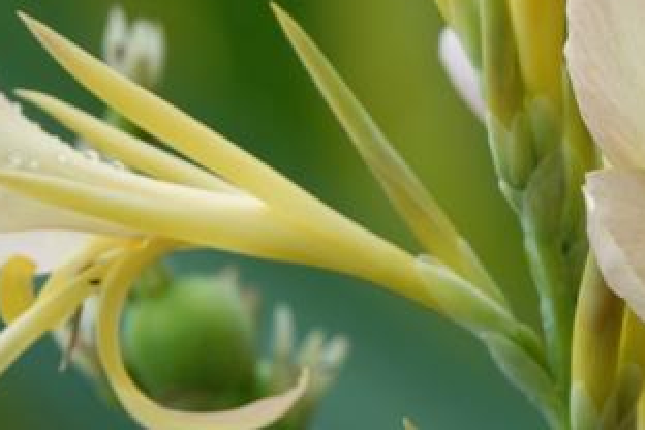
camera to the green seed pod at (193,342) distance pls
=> 59.1 centimetres
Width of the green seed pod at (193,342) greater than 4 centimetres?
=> no
